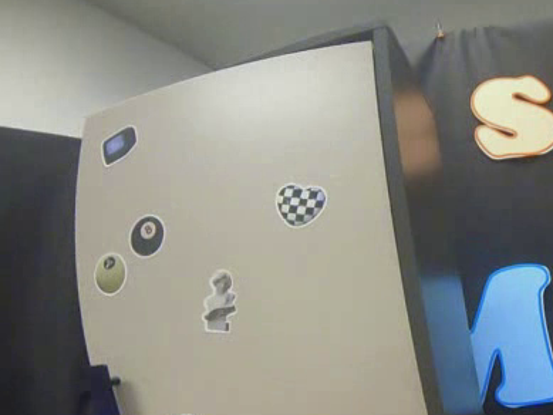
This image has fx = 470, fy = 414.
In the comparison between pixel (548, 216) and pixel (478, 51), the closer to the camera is pixel (548, 216).
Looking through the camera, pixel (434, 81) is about 976 millimeters away.
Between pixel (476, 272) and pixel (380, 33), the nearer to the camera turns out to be pixel (380, 33).
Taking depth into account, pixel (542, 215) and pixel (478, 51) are 494 millimeters apart.
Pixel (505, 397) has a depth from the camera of 684 millimeters.
